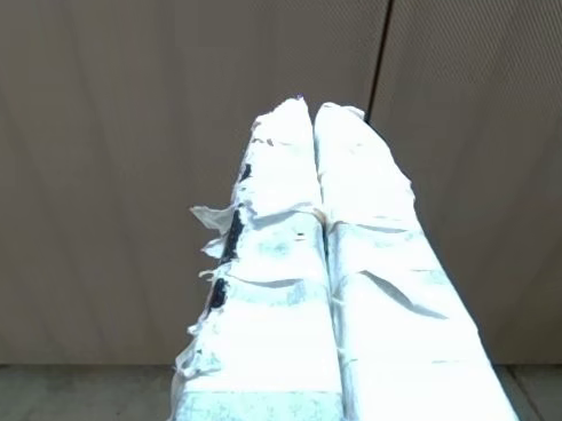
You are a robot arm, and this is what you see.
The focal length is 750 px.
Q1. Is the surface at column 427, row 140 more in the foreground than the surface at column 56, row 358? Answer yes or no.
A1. Yes

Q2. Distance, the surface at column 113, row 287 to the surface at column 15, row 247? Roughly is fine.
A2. 9 cm

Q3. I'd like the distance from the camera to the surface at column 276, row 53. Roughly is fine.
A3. 34 cm

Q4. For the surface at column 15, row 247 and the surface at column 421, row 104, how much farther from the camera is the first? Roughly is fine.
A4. 13 cm

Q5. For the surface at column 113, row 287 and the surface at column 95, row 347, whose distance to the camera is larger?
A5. The surface at column 95, row 347

